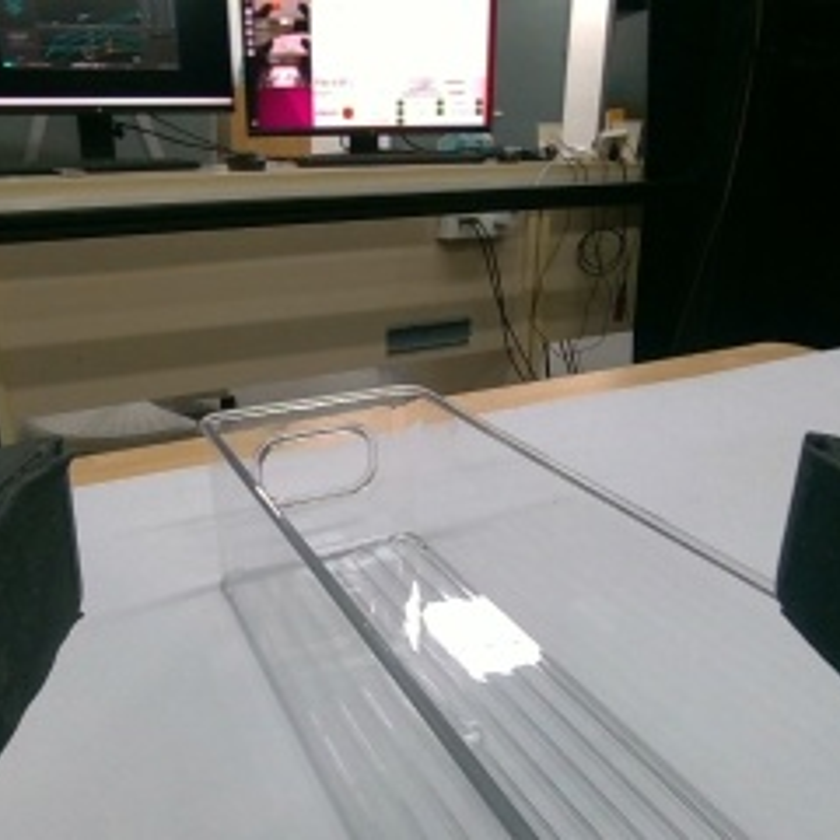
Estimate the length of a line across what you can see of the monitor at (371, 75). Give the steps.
True size: about 62.2 cm
Endpoints: (246, 75), (491, 75)
Size in the image = 491 - 246 = 245 px
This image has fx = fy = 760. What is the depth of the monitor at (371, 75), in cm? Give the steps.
Distance = focal length * true size / size in the image = 760 * 62.2 / 245 = 192.9 cm
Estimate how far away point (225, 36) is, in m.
1.73
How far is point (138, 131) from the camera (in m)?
2.01
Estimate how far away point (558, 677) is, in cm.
26.0
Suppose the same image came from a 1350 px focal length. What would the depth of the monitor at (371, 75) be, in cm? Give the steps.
Distance = focal length * true size / size in the image = 1350 * 62.2 / 245 = 342.7 cm
